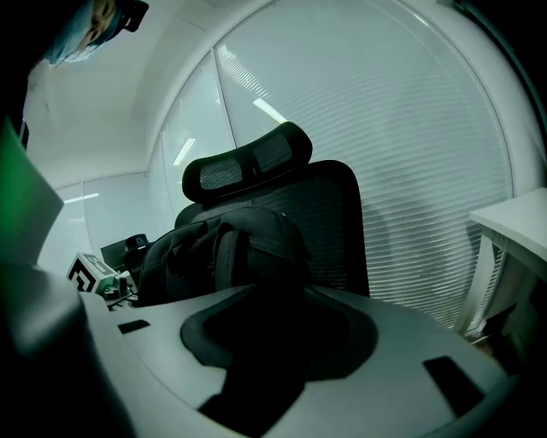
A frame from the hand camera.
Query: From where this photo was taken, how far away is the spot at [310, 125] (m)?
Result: Its depth is about 0.418 meters.
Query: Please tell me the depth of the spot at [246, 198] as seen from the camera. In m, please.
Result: It's 0.372 meters away.
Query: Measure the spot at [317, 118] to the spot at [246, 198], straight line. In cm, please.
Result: My estimate is 40.3 centimeters.
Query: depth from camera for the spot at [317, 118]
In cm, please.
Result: Roughly 39.9 centimeters from the viewpoint.
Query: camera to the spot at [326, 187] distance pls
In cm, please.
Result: 32.5 centimeters from the camera.
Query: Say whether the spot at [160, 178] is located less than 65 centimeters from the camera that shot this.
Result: No
